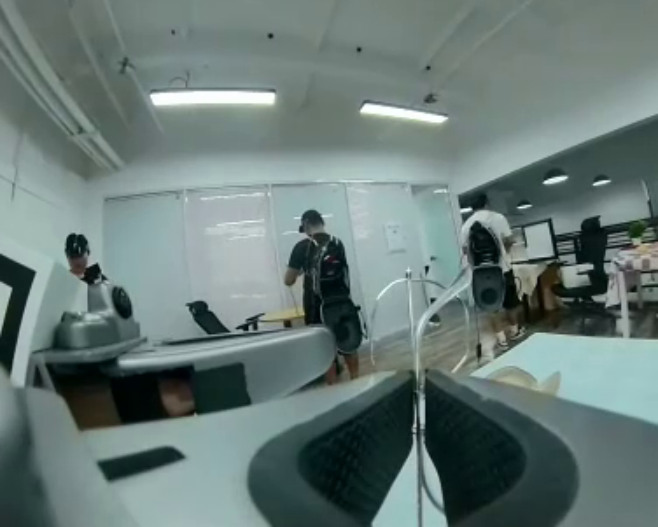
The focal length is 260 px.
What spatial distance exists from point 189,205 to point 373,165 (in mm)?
2623

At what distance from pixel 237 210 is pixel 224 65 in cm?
170.5

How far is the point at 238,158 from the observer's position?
3.476m

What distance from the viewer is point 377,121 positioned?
396.4cm

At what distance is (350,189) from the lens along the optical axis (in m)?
3.820

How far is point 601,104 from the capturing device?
1.608m

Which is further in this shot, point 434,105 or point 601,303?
point 434,105

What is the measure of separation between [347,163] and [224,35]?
2.289m

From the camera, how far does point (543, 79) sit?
2212 mm

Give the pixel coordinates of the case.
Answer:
[534,380]

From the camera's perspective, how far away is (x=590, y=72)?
159.5cm

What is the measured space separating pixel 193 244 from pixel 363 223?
2244 millimetres

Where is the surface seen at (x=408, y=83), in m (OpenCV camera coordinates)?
(0.918, -2.419, 2.960)

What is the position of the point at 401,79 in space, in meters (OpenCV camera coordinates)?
(0.804, -2.410, 2.905)

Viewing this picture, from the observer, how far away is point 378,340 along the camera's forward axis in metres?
3.630

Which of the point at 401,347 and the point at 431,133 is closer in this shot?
the point at 401,347

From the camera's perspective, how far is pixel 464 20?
2.011 metres

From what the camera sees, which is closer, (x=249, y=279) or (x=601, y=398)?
(x=601, y=398)
